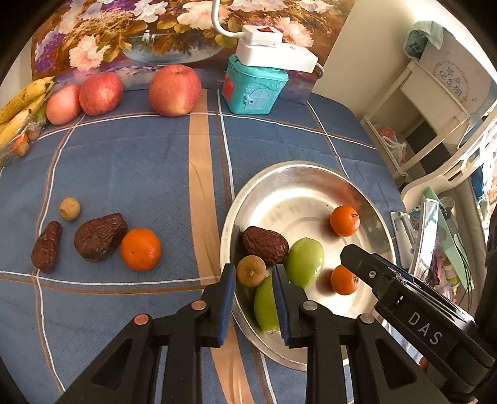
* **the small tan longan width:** 1.0 in
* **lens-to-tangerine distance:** 5.0 in
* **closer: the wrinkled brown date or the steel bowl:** the wrinkled brown date
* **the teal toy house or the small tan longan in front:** the small tan longan
